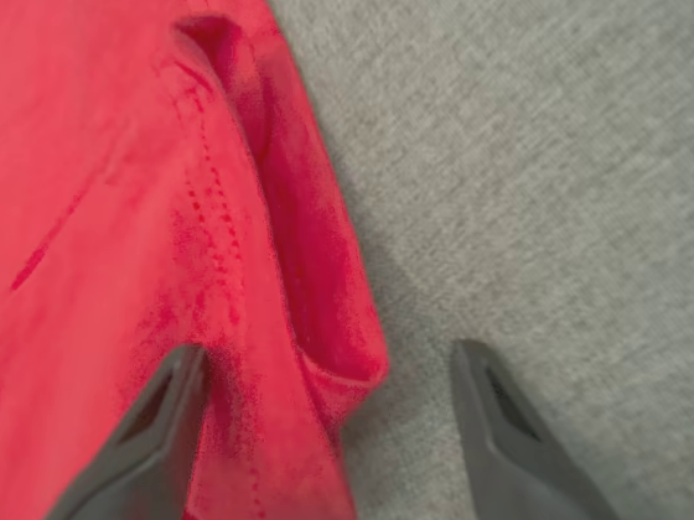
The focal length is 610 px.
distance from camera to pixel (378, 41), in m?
0.115 metres
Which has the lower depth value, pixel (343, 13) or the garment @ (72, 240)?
pixel (343, 13)
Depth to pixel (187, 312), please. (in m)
0.119 metres
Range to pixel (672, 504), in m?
0.080 metres
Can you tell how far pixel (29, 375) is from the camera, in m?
0.154 metres
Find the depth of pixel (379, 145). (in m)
0.111 metres
